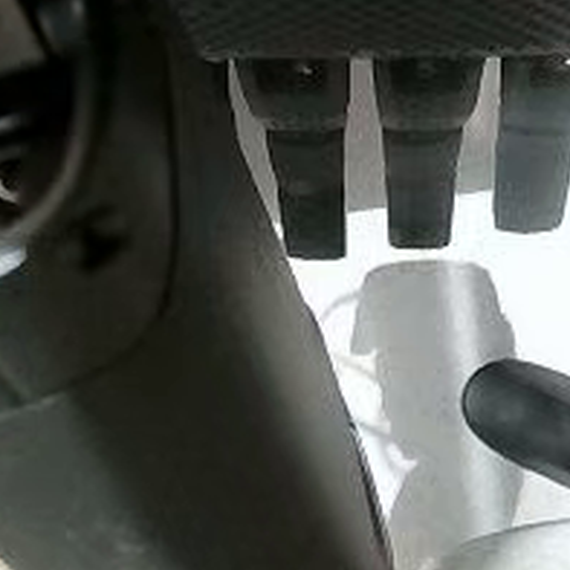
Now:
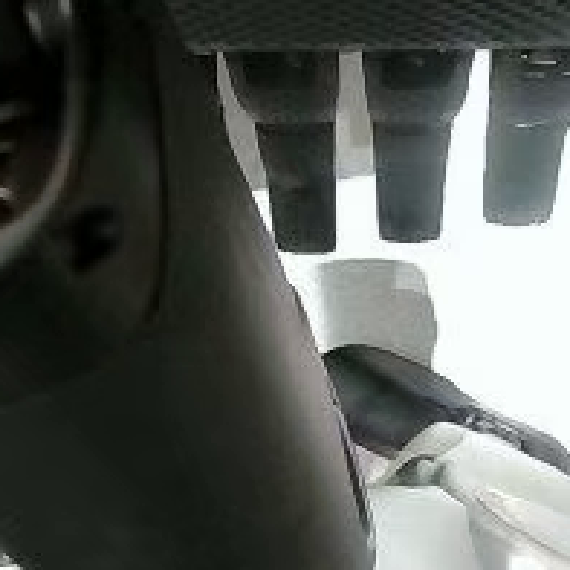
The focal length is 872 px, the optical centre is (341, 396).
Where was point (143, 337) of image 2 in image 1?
on the gripper
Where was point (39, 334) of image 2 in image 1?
on the gripper
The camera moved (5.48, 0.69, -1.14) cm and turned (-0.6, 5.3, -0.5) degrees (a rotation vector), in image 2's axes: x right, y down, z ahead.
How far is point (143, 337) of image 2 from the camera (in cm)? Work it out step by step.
In image 1: it moves with the camera, so can't triangulate
Depth ≈ 5.5 cm
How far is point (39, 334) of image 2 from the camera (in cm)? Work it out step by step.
In image 1: it moves with the camera, so can't triangulate
Depth ≈ 5.1 cm
